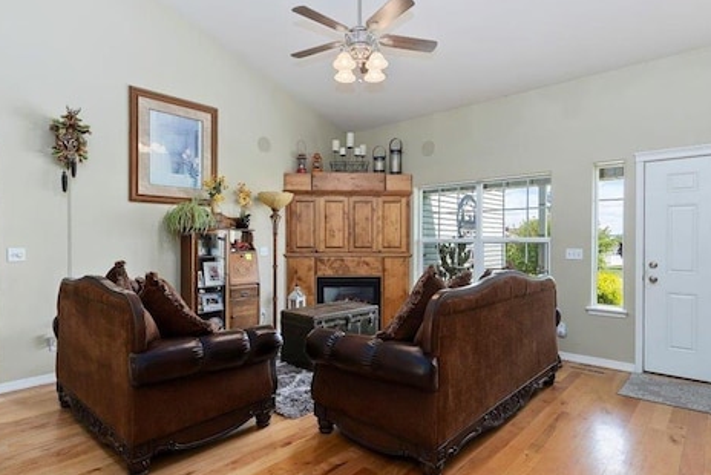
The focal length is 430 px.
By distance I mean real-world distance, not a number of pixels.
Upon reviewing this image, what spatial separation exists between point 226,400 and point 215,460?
33cm

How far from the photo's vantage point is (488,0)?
3.73m

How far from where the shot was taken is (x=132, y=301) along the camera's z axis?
2211 mm

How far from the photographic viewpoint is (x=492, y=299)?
261cm

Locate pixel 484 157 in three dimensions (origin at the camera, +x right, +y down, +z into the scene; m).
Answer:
(1.58, -0.98, 5.29)

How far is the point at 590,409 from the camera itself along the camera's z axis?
10.6 feet

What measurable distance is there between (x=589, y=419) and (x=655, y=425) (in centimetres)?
42

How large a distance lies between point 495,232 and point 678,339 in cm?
213

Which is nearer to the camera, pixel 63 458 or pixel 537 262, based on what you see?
pixel 63 458

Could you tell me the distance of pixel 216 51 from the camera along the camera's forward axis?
5081mm

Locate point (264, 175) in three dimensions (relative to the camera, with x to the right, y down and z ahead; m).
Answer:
(-1.20, -0.81, 5.62)

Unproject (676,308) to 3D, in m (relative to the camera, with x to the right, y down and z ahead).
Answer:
(3.02, 0.68, 4.05)

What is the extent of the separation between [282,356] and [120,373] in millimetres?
2054

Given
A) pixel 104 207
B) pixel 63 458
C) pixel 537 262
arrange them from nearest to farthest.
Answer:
1. pixel 63 458
2. pixel 104 207
3. pixel 537 262

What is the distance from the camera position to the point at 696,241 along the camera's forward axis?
3949 mm

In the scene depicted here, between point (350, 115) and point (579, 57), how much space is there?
2990 millimetres

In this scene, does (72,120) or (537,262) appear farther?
(537,262)

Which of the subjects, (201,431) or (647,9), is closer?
(201,431)

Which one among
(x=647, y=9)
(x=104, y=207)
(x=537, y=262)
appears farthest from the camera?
(x=537, y=262)

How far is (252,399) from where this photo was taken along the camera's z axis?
108 inches

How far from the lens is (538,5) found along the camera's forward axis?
3.70m

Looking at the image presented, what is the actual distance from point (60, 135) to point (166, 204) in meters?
1.17

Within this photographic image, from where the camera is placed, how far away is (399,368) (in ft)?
7.23
